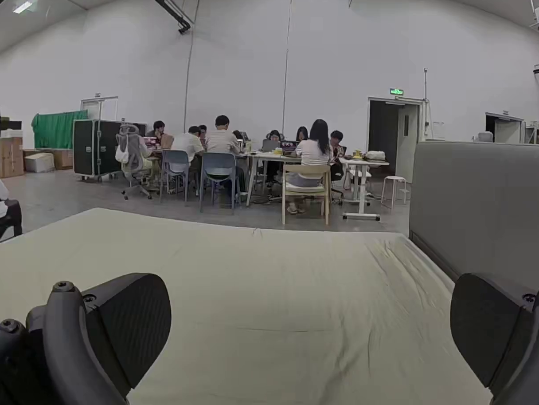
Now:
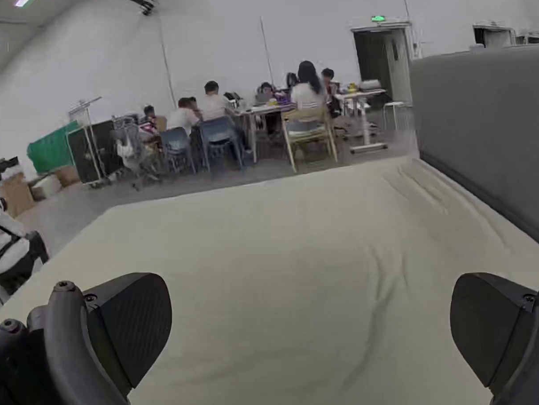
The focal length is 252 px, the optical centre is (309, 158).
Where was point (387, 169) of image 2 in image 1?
[374, 242]
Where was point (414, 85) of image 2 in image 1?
[416, 165]
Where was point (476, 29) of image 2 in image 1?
[488, 116]
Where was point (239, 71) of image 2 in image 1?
[252, 113]
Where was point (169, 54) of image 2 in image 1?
[192, 77]
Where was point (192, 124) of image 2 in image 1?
[195, 151]
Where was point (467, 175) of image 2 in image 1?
[451, 263]
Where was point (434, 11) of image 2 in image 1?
[451, 93]
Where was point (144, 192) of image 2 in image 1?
[132, 202]
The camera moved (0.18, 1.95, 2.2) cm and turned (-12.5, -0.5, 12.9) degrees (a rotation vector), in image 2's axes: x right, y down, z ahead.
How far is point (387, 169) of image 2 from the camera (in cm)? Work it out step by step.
Match in image 1: (374, 242)
Lens distortion: small
Without the rotation = (374, 242) rotated by (12.5, 0.5, -12.9) degrees = (384, 169)
Shift in x = 384 - 387 = -3 px, too small to triangulate
Depth ≈ 121.0 cm
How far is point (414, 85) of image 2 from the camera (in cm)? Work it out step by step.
Match in image 1: (416, 165)
Lens distortion: too large to triangulate
Depth ≈ 118.5 cm
